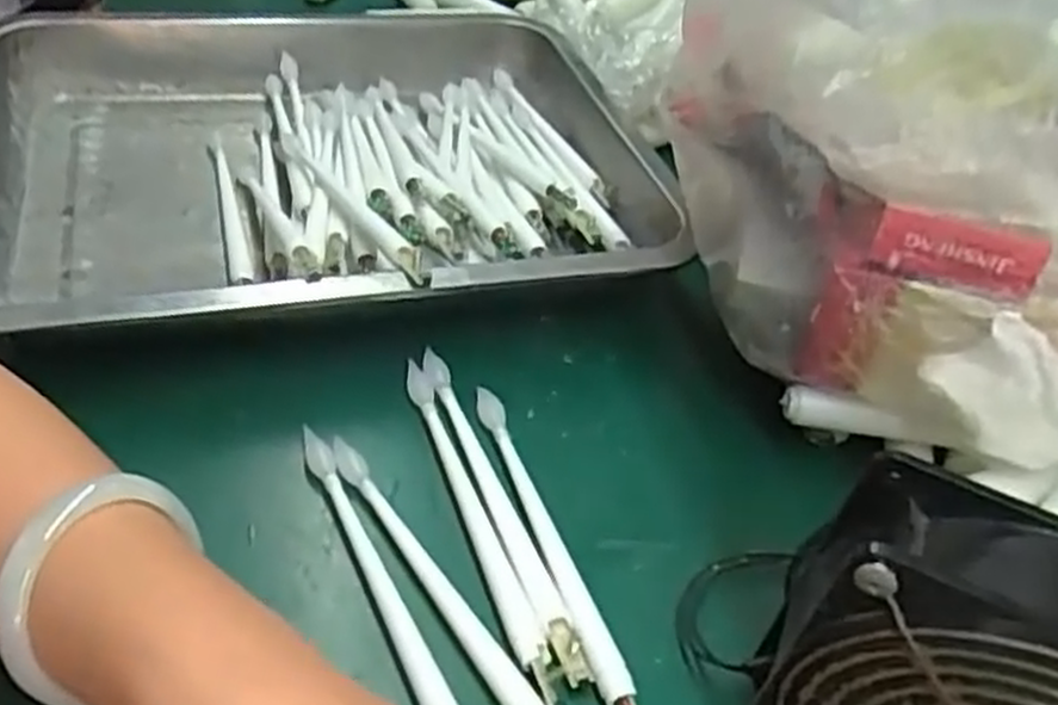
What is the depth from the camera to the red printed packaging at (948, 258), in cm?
32.8
